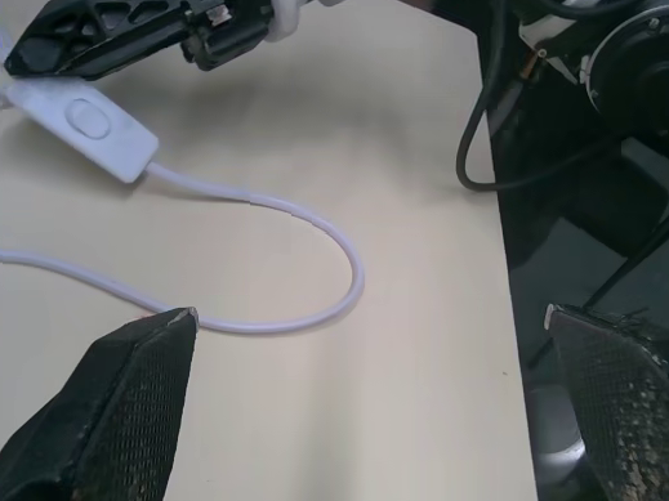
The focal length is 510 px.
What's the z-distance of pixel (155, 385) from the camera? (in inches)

3.1 in

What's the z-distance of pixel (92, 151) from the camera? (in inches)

8.7 in

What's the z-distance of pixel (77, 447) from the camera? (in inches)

2.3 in

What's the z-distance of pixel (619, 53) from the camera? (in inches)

10.0 in

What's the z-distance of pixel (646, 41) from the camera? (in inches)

9.6 in

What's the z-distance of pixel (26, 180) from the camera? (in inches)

8.9 in

